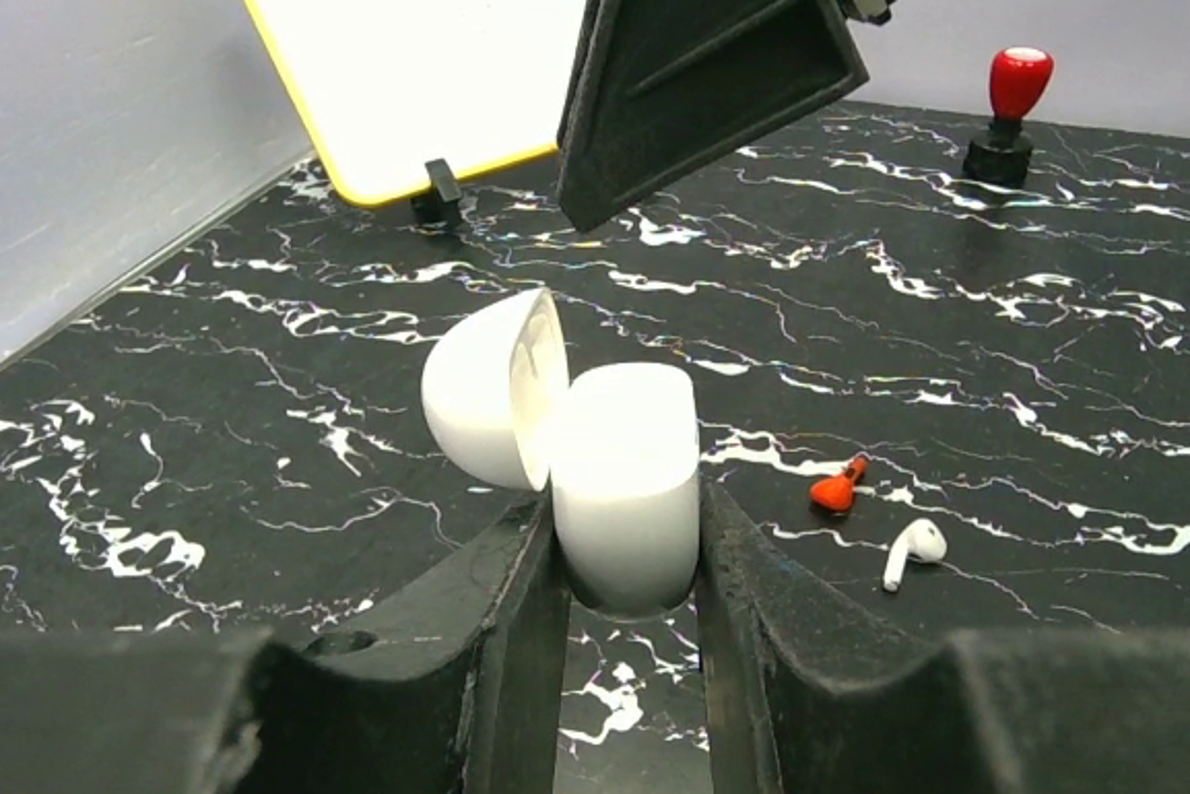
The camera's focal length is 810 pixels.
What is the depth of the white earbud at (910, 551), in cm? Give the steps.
Real size ≈ 2.6 cm
Opposite edges: (884, 570), (939, 532)
Apparent size = sqrt((939 - 884)^2 + (570 - 532)^2) = 67 px
Distance = focal length * real size / apparent size = 810 * 2.6 / 67 = 31.4 cm
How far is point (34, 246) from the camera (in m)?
0.467
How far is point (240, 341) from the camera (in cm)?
43.5
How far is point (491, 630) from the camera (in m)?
0.085
